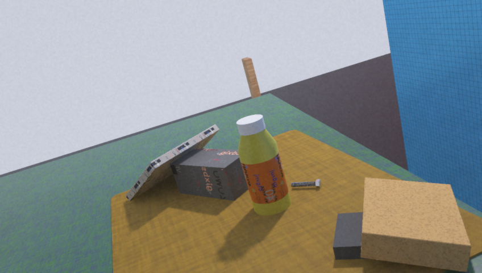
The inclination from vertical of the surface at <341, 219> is 90 deg.
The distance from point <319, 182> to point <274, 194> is 6.6cm.
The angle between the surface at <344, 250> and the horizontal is 90 deg.
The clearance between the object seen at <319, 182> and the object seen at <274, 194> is 1.7cm.
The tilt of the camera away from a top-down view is 72 deg.
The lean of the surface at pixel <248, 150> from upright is 24 deg.
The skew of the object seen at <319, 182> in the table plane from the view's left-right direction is 25 deg.
